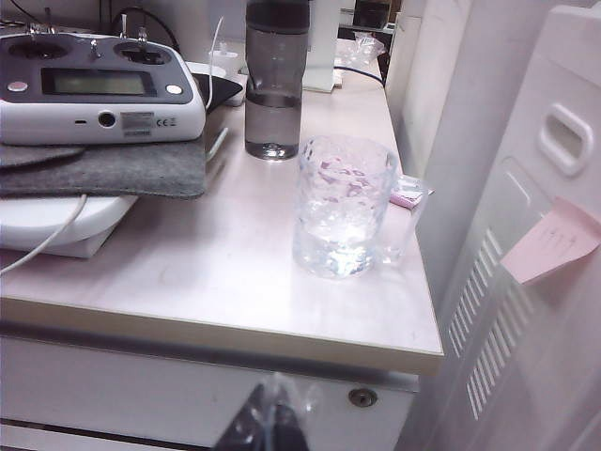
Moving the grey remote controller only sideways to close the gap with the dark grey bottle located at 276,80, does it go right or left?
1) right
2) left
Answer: 1
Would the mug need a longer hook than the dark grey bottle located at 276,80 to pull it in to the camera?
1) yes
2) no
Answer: 2
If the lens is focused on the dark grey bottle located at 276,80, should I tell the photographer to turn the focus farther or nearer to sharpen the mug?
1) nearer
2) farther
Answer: 1
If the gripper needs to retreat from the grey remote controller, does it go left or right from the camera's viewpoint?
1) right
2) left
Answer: 1
